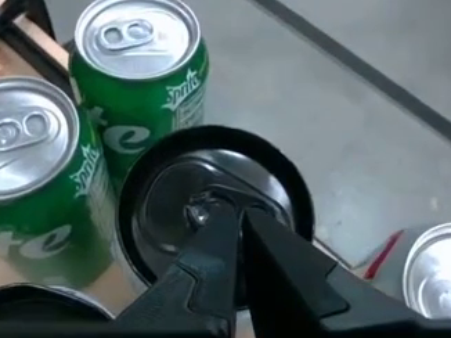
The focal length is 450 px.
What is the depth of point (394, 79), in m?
1.64
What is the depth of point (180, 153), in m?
0.13
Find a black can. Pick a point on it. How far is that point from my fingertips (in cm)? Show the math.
Where the fingertips would meet: at (249, 230), depth ≈ 10.9 cm
Black can: at (210, 159), depth ≈ 13.1 cm
Ahead = object depth - fingertip depth = 13.1 - 10.9 = 2.2 cm
Right of the fingertips ≈ -0.9 cm
Down from the fingertips ≈ -1.7 cm
Straight-line distance = √(ahead² + right² + down²) = √(2.2² + (-0.9)² + (-1.7)²) = 2.9 cm
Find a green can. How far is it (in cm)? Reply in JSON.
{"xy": [17, 157], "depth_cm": 16.2}
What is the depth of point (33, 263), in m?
0.20
